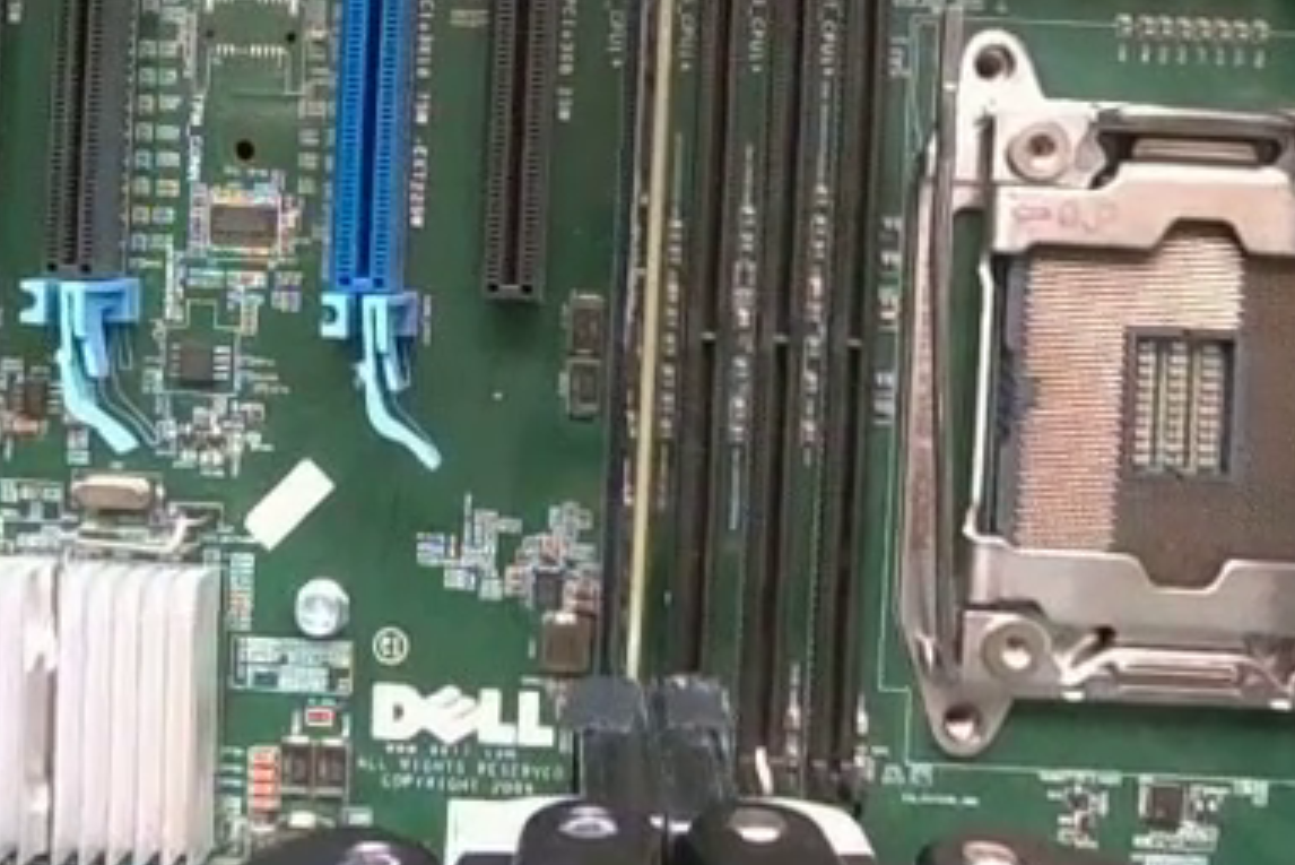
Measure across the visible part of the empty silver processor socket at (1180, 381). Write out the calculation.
Physical size ≈ 8.3 cm
Endpoints: (1172, 702), (1188, 109)
Apparent size = √((1188 - 1172)² + (702 - 109)²) = 593 px
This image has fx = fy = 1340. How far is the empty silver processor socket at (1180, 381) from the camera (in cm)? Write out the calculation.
Depth = focal length · physical size / apparent size = 1340 · 8.3 / 593 = 18.8 cm
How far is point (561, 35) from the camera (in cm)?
19.2
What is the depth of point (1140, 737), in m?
0.191
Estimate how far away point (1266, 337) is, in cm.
18.7
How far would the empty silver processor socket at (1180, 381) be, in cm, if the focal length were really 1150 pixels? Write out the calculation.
Depth = focal length · physical size / apparent size = 1150 · 8.3 / 593 = 16.1 cm
